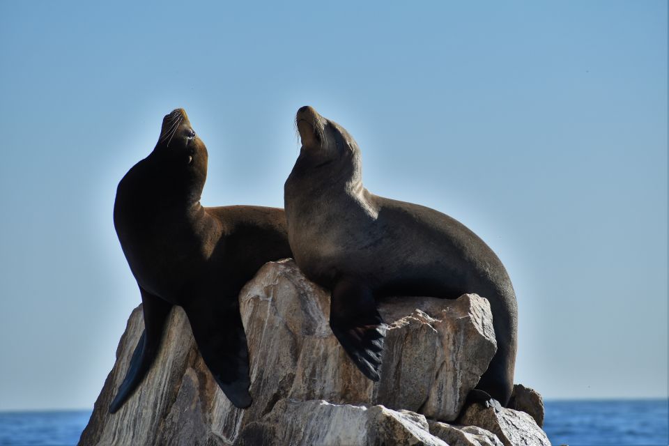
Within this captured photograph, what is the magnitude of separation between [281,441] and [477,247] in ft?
13.7

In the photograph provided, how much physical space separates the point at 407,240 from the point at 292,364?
1840mm

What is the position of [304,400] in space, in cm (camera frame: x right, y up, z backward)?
(-24, -142, -1534)

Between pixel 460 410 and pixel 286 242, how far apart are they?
353cm

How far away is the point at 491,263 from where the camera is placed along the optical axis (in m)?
17.8

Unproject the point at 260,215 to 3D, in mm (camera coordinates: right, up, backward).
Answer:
(-723, 71, -18719)

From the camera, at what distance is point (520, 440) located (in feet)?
51.5

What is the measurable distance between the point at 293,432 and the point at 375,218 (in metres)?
3.43

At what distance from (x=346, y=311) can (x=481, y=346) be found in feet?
3.71

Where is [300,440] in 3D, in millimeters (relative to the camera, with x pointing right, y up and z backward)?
(-250, -1575, -13898)

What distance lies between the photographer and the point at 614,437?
2368 inches

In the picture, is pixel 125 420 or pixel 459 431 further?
pixel 125 420

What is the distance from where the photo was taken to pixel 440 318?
52.1 ft

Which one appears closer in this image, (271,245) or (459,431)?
(459,431)

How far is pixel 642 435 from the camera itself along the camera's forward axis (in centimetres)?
6431

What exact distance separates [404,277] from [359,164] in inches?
51.8

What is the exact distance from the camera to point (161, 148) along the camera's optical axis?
57.0ft

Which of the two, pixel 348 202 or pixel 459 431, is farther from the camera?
pixel 348 202

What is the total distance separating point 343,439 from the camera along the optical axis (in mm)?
13148

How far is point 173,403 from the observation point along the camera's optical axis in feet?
56.9

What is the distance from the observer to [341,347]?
1549cm
